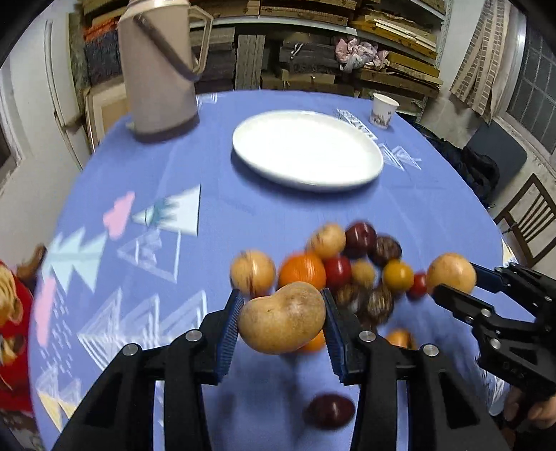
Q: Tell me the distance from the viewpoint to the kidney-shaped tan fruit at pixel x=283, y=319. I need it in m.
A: 0.088 meters
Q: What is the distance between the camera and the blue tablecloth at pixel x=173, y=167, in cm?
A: 34.1 centimeters
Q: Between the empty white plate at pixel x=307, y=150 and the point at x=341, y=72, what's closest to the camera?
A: the empty white plate at pixel x=307, y=150
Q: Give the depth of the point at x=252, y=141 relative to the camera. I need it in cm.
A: 37.6 centimeters
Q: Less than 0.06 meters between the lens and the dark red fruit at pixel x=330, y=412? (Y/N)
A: N
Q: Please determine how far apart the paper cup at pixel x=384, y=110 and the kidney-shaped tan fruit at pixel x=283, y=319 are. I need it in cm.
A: 58.4 centimeters
